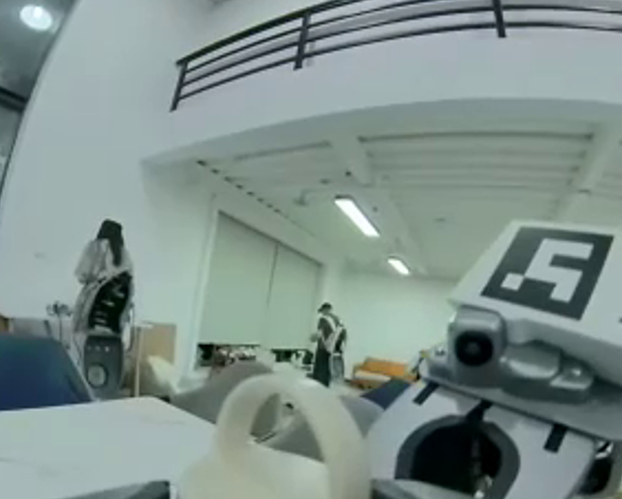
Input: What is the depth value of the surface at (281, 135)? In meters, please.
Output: 2.69 m
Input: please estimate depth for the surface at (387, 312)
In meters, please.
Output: 6.01 m
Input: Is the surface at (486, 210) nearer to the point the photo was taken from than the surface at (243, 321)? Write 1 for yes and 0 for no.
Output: 1
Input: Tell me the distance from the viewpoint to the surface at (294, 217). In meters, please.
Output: 5.55 m
